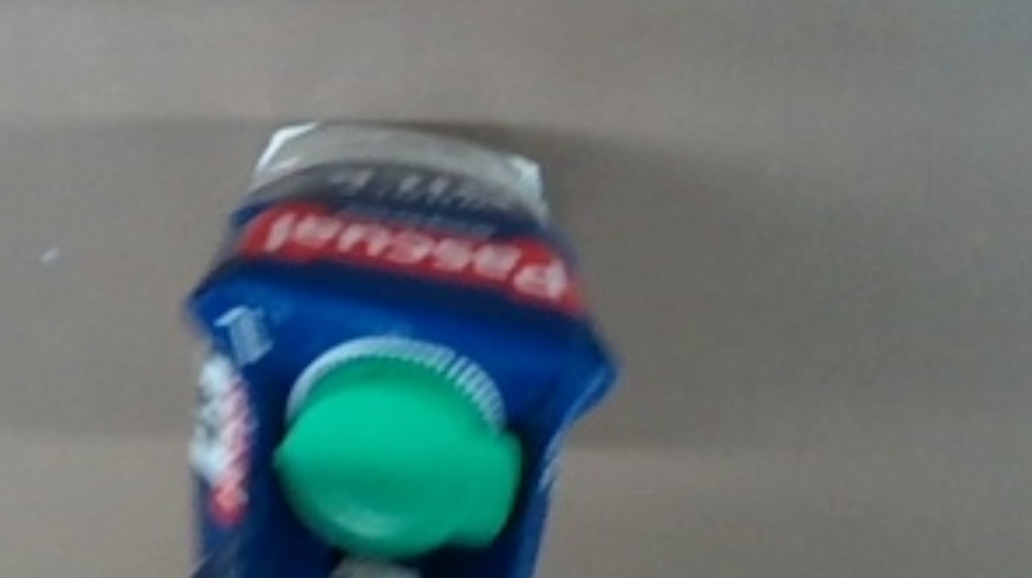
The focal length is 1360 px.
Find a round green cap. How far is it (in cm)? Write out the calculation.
Pixel: (393, 464)
Opposite edges: (296, 417), (509, 514)
Size in the image = sqrt((509 - 296)**2 + (514 - 417)**2) = 234 px
Real size ~ 3.6 cm
Distance = focal length * real size / size in the image = 1360 * 3.6 / 234 = 20.9 cm
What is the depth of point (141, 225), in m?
0.393
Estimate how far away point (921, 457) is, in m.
0.409
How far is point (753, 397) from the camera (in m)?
0.405
